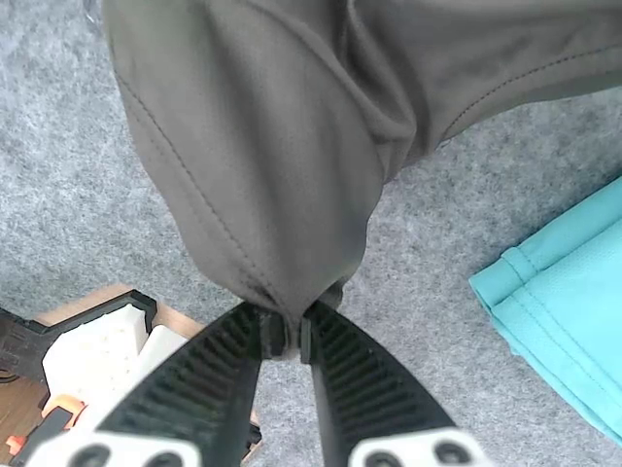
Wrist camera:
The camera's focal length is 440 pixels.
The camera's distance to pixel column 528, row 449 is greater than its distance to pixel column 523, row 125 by 89 mm.
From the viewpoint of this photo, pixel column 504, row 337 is 206 mm away.
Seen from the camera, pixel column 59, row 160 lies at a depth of 202 mm.
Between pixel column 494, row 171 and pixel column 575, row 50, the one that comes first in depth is pixel column 575, row 50.
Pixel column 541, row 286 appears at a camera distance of 195 mm.
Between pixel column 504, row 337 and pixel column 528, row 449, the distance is 129 mm.
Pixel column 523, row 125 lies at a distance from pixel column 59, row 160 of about 210 mm.
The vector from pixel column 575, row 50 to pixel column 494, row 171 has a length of 58 mm.
